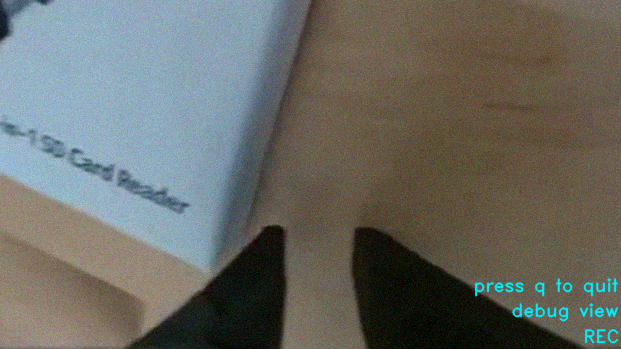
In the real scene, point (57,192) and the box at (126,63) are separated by 3.7 centimeters, point to point.
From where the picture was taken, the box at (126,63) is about 9.9 centimeters away.
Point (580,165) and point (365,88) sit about 4.1 centimeters from each other.
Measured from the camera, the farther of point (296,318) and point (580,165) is point (296,318).
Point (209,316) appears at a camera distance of 6.6 centimeters.
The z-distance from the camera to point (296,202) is 11.3 centimeters.
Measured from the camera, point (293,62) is 10.1 centimeters away.
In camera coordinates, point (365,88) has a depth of 10.2 centimeters.
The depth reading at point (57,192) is 11.3 centimeters.
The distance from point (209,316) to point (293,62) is 5.5 centimeters.
